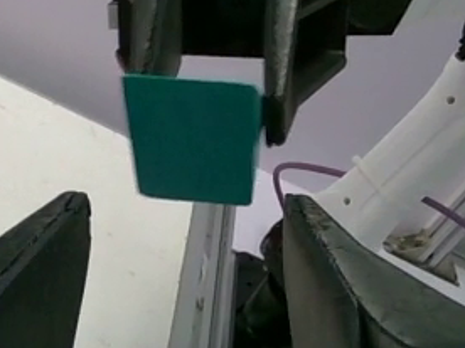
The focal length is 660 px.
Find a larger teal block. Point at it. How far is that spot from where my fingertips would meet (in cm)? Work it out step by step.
Where the fingertips would meet: at (182, 206), depth: about 14.9 cm
Larger teal block: at (194, 130), depth: about 13.1 cm
Ahead = object depth - fingertip depth = 13.1 - 14.9 = -1.8 cm
Right of the fingertips: about 0.3 cm
Down from the fingertips: about -1.7 cm
Straight-line distance = sqrt(ahead^2 + right^2 + down^2) = sqrt((-1.8)^2 + 0.3^2 + (-1.7)^2) = 2.5 cm
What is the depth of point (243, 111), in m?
0.129
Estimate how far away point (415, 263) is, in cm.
91.4
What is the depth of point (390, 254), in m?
0.906
